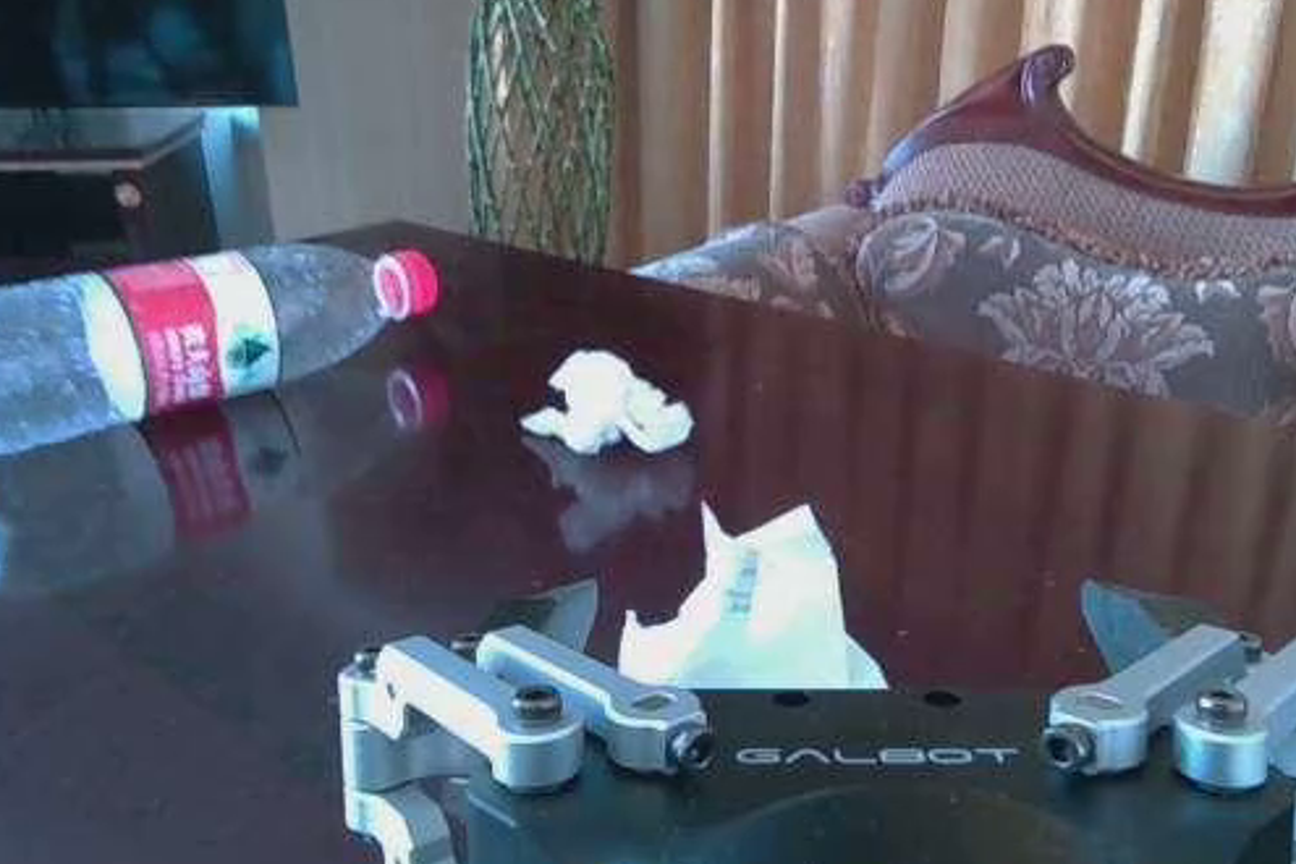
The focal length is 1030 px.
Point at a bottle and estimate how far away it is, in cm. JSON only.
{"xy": [74, 357], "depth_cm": 39.2}
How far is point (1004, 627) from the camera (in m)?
0.310
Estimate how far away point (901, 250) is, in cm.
153.5
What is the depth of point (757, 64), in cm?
257.8
